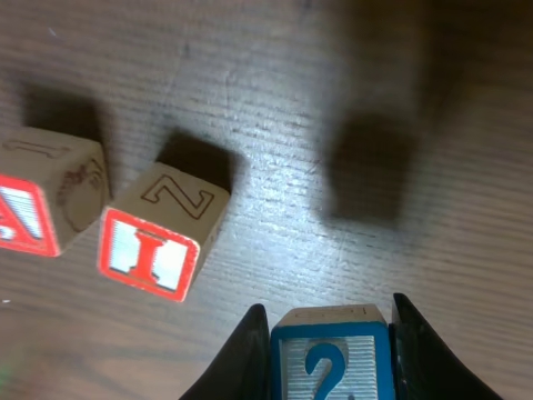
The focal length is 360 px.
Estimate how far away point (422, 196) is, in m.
0.124
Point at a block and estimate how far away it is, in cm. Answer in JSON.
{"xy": [37, 176], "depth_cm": 10.2}
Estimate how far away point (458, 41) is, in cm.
9.8
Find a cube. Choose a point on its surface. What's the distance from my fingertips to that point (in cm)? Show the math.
Where the fingertips would meet: pixel (317, 330), depth: about 9.5 cm
Cube: pixel (330, 348), depth: about 8.2 cm
Ahead = object depth - fingertip depth = 8.2 - 9.5 = -1.3 cm
Right of the fingertips: about 0.3 cm
Down from the fingertips: about -0.1 cm
Total distance = sqrt(ahead^2 + right^2 + down^2) = sqrt((-1.3)^2 + 0.3^2 + (-0.1)^2) = 1.3 cm
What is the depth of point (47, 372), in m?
0.207
